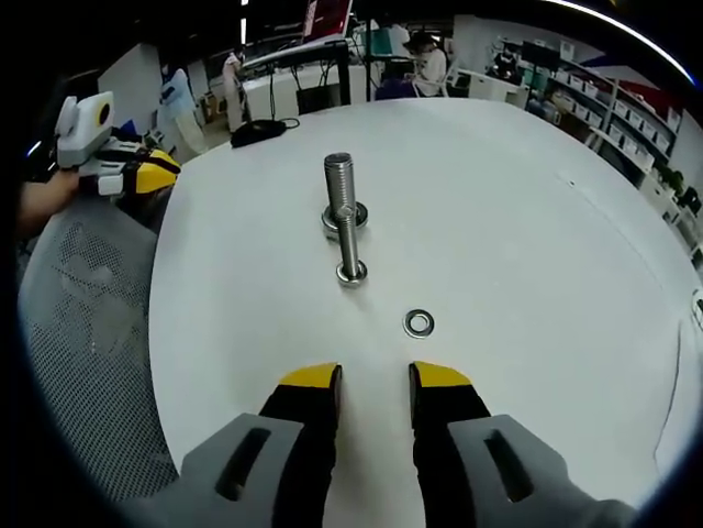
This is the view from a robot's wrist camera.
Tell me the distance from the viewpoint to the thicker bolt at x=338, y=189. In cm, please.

14.9 centimetres

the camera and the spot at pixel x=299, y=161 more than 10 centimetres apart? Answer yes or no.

yes

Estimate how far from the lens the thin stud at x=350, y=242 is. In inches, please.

4.9 inches

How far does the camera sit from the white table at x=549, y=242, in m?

0.176 metres

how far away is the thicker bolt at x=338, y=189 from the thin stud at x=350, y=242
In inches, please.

1.8 inches

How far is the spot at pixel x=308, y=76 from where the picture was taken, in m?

1.320 metres

